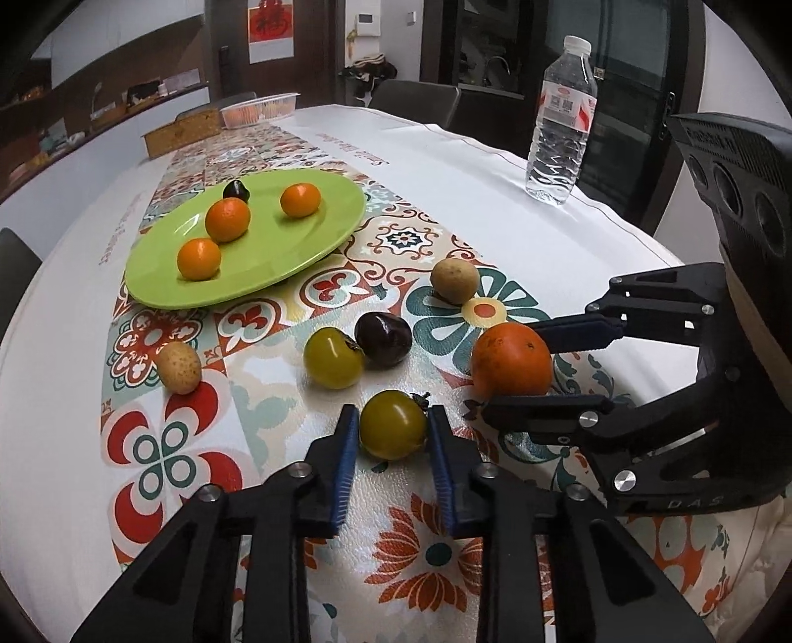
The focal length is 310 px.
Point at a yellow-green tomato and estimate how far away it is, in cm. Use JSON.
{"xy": [331, 355], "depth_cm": 12.7}
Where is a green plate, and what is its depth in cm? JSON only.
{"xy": [276, 246], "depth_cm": 21.3}
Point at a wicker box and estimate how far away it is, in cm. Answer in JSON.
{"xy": [193, 128], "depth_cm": 60.6}
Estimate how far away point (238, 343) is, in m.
0.158
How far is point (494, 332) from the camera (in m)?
0.127
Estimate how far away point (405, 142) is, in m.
0.446
